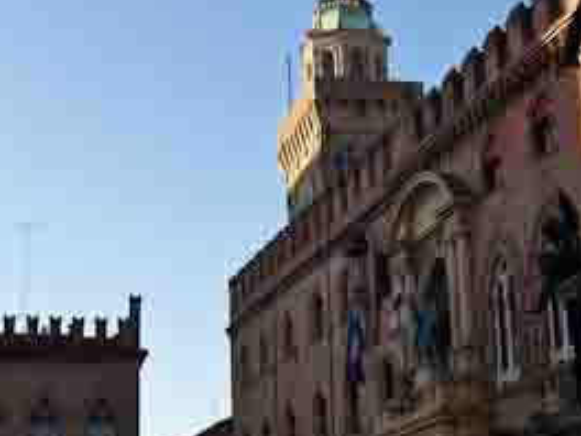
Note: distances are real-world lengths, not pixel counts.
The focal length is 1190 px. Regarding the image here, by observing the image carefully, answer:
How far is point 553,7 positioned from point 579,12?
51.4 feet

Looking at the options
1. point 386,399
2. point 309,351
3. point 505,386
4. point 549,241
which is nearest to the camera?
point 549,241

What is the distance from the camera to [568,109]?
22321 millimetres

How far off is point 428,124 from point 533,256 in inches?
244

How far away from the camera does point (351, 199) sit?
3294 centimetres

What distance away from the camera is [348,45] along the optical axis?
53170 mm

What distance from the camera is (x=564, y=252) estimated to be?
26.1 ft

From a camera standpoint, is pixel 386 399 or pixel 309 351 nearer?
pixel 386 399

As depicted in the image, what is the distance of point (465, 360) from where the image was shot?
24.9m

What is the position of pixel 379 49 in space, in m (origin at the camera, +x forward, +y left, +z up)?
(53.41, -4.02, 7.52)

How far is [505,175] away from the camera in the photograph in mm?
24643

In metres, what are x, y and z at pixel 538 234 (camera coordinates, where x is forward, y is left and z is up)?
(22.91, -4.82, -0.32)

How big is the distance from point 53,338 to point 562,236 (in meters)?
43.9

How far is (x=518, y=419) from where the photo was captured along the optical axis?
22.5 m

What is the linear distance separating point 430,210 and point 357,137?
23.9 m

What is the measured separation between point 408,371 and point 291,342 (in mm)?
10852

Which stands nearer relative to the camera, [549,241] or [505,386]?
[549,241]

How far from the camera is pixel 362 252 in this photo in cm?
3156

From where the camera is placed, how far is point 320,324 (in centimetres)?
3550

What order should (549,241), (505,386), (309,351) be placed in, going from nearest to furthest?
(549,241) < (505,386) < (309,351)

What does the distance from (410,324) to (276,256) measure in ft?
42.6

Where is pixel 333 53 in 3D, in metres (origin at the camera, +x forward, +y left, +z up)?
(53.14, -1.94, 7.26)
